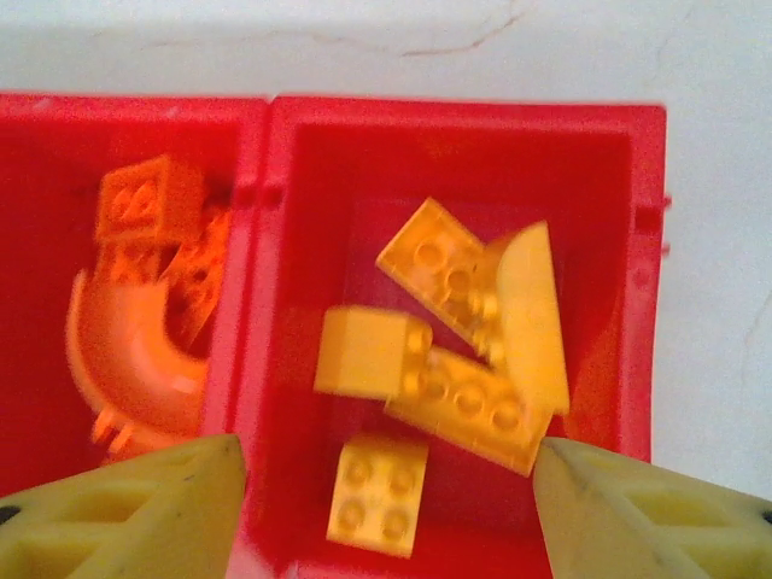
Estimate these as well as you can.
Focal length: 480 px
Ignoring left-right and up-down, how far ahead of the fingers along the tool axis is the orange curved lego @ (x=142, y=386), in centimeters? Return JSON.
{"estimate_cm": 7.2}
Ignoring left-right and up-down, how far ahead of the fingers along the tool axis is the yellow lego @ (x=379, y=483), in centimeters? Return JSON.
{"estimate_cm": 5.2}
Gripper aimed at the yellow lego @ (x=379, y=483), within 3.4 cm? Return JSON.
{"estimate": false}
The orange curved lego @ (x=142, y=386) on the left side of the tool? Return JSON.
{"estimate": true}
